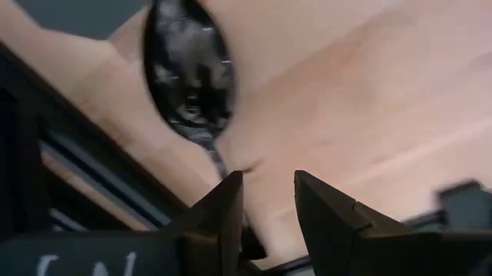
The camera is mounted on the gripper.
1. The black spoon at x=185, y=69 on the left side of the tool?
Yes.
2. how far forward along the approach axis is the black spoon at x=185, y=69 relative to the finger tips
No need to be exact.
Around 33mm.
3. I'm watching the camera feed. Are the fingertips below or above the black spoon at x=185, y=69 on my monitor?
Below.
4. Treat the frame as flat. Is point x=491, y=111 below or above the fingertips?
Above.
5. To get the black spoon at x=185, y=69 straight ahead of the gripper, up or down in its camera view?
Up.
